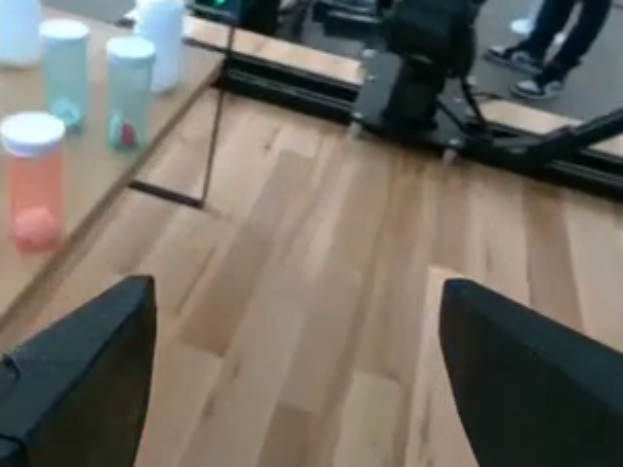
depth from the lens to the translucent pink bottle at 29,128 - 28.2 centimeters
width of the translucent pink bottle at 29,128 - 2.2 centimeters
